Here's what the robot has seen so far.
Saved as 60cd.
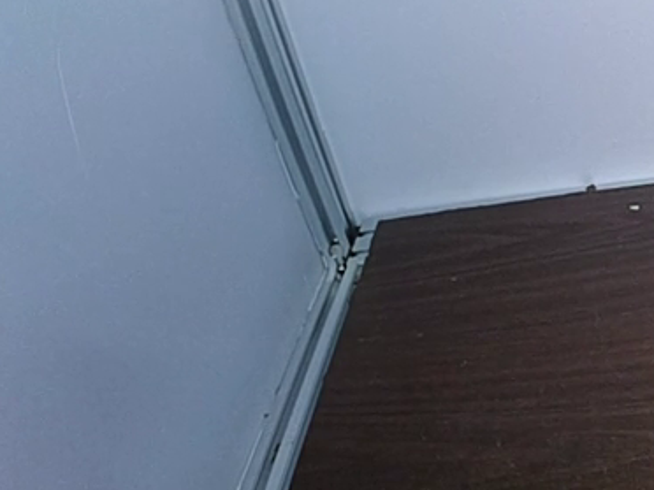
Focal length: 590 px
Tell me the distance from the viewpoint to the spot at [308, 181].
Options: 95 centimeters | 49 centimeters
49 centimeters
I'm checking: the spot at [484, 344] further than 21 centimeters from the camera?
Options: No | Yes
Yes
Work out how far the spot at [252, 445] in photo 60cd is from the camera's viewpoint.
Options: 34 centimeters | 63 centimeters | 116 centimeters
34 centimeters
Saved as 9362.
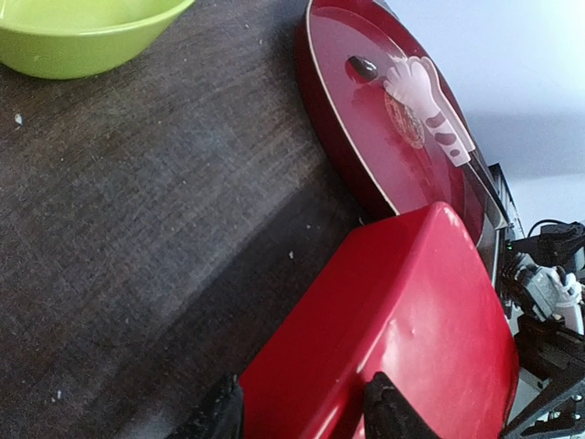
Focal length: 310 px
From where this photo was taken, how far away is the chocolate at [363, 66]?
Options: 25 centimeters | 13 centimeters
25 centimeters
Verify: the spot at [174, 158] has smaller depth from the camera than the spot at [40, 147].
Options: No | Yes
No
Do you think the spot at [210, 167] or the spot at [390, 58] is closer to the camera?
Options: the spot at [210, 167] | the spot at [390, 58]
the spot at [210, 167]
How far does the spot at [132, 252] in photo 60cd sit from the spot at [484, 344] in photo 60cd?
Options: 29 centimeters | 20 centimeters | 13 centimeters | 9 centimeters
20 centimeters
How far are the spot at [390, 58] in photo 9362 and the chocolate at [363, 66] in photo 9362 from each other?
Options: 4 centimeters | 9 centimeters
9 centimeters
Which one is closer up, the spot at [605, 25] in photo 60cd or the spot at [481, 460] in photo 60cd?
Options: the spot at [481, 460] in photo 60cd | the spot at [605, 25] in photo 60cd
the spot at [481, 460] in photo 60cd
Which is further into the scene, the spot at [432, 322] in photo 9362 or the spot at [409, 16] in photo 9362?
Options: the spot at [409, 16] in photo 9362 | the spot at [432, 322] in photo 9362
the spot at [409, 16] in photo 9362
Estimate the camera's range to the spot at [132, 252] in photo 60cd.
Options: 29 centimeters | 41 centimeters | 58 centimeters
29 centimeters
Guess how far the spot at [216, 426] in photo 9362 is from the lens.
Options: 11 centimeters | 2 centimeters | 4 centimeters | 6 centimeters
6 centimeters
